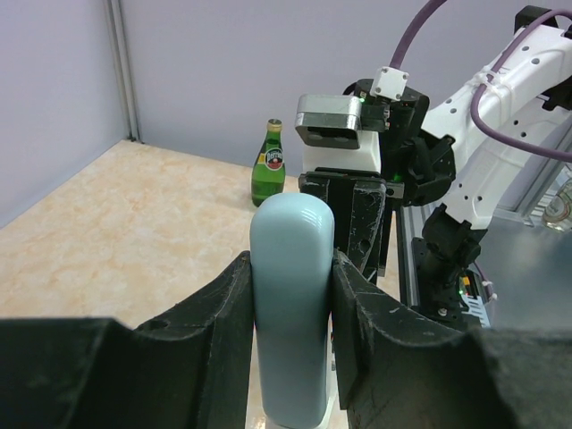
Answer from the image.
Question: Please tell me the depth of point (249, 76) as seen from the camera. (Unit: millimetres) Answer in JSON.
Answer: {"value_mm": 804}

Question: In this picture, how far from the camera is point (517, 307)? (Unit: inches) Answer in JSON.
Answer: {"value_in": 24}

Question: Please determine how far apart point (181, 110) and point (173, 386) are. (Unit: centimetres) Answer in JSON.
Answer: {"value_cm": 92}

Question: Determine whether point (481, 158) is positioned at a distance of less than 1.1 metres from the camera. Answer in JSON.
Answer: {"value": true}

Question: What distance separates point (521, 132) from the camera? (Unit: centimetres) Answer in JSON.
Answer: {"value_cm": 45}

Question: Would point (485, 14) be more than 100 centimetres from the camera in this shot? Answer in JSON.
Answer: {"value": false}

